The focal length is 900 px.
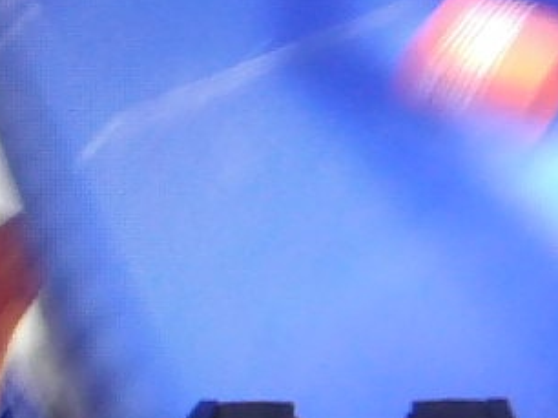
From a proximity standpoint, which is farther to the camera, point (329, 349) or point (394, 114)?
point (394, 114)

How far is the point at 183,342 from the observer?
16.37 inches

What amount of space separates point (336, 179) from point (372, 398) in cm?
12.7

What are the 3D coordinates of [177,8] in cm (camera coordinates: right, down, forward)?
(-5.4, -10.6, 48.4)

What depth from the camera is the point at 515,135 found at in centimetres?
46.3

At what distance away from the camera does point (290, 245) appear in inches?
17.35

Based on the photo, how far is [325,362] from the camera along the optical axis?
1.297ft

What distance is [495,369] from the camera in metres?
0.380

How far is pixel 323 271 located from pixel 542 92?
0.155 meters

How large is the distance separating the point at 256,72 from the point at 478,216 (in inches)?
6.32

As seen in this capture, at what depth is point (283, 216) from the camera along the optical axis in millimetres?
453

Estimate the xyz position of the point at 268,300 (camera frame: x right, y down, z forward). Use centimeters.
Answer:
(-0.5, 4.2, 42.1)

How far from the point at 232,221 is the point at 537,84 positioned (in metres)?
0.175

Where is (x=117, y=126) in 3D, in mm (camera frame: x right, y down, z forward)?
(-89, -45, 505)

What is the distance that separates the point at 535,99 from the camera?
0.469 m

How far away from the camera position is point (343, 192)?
0.457 metres

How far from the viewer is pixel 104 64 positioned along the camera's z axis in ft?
1.592

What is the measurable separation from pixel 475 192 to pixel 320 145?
0.288 ft

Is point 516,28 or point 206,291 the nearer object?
point 206,291

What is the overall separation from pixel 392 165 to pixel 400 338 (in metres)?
0.104

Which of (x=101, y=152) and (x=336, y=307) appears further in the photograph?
(x=101, y=152)
